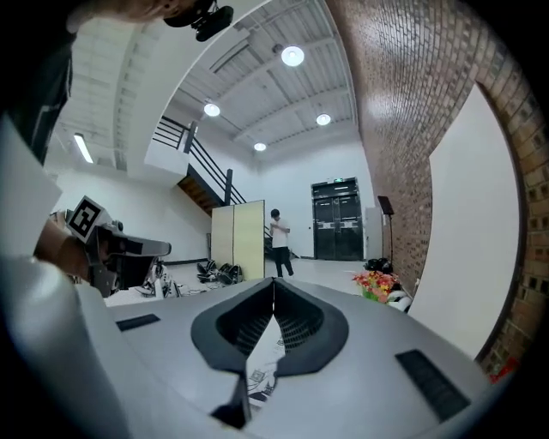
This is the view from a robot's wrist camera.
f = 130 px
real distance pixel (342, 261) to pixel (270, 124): 666 centimeters
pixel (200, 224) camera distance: 435 centimeters
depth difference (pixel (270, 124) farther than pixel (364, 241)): 105 centimeters
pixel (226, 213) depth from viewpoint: 320 centimeters
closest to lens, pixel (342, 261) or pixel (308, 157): pixel (342, 261)
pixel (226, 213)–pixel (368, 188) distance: 506 centimeters
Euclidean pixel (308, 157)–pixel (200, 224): 550 centimeters
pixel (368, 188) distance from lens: 427 centimeters
